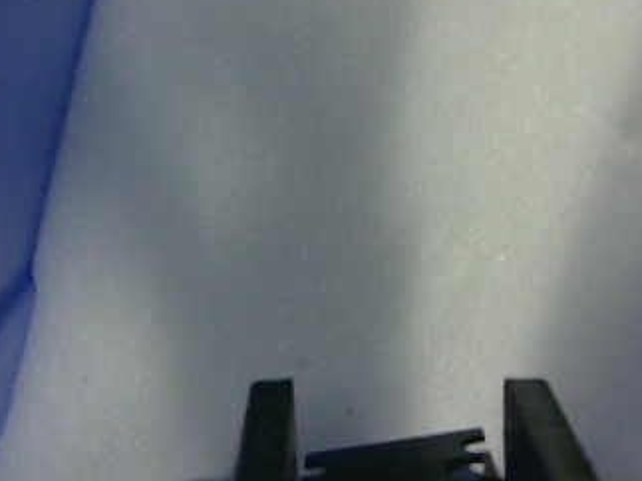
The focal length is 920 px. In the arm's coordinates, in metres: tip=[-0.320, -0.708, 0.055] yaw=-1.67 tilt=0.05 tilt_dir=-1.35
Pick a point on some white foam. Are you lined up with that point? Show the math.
White foam: pixel (521, 42)
Going straight down, the gripper lands at: (398, 436)
Error right in the image ≈ 0.026 m
Error up in the image ≈ 0.067 m
Image right, in the arm's axes = (cos(yaw), sin(yaw)) = (cos(-1.67), sin(-1.67)) = (-0.099, -0.995)
Image up, in the arm's axes = (-sin(yaw), cos(yaw)) = (0.995, -0.099)
Move = error right × image right + error up × image up = 0.026 × (-0.099, -0.995) + 0.067 × (0.995, -0.099) = (0.064, -0.033) m
Target = tip + move = (-0.320, -0.708) + (0.064, -0.033) = (-0.256, -0.741) m
Distance to move = √(0.064² + (-0.033)²) = 0.072 m
Lined up (within 0.02 m)? 0.072 ≥ 0.02, so no
